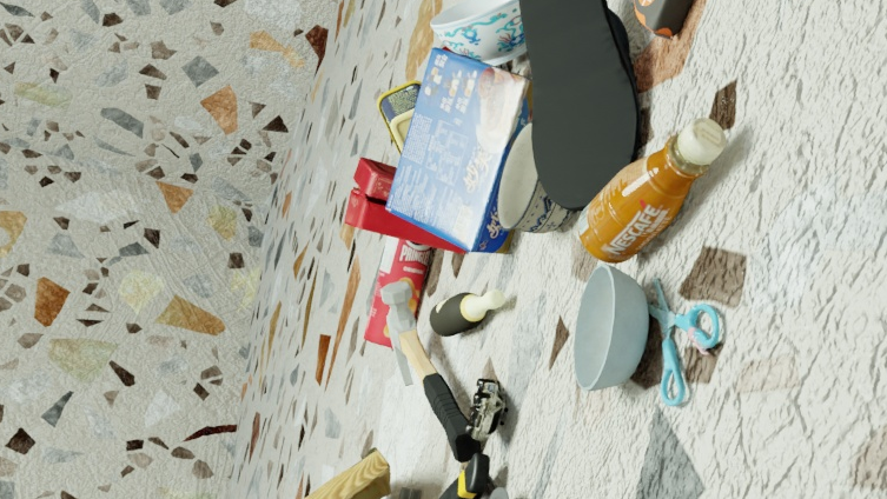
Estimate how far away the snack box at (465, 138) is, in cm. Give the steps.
Opposite edges: (490, 66), (442, 239)
Actual size ≈ 21.0 cm
Apparent size = sqrt((490 - 442)^2 + (239 - 66)^2) = 180 px
Focal length ≈ 1080 px
Depth = focal length * actual size / apparent size = 1080 * 21.0 / 180 = 126.0 cm
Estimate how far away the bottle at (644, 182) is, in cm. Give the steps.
Opposite edges: (589, 253), (718, 123)
Actual size ≈ 14.7 cm
Apparent size = sqrt((718 - 589)^2 + (253 - 123)^2) = 183 px
Depth = focal length * actual size / apparent size = 1080 * 14.7 / 183 = 86.8 cm
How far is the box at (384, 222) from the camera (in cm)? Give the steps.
Opposite edges: (343, 221), (465, 251)
Actual size ≈ 16.7 cm
Apparent size = sqrt((465 - 343)^2 + (251 - 221)^2) = 126 px
Depth = focal length * actual size / apparent size = 1080 * 16.7 / 126 = 143.1 cm
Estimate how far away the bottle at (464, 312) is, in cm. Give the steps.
Opposite edges: (431, 327), (502, 292)
Actual size ≈ 9.3 cm
Apparent size = sqrt((502 - 431)^2 + (327 - 292)^2) = 79 px
Depth = focal length * actual size / apparent size = 1080 * 9.3 / 79 = 127.1 cm
